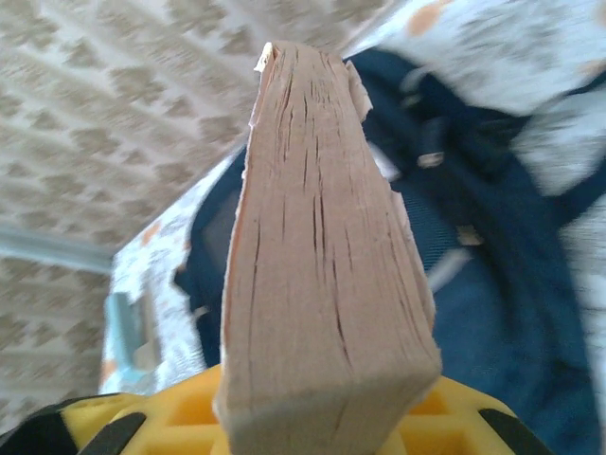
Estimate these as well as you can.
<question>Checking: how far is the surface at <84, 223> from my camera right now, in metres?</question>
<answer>About 0.769m.</answer>
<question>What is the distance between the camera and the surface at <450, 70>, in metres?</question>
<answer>About 0.353m.</answer>
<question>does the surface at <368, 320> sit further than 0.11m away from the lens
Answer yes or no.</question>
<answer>No.</answer>
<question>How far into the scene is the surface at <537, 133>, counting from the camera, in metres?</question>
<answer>About 0.282m.</answer>
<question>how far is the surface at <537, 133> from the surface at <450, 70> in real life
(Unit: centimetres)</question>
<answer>About 11.2cm.</answer>
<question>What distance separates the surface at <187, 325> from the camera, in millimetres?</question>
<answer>About 548mm.</answer>
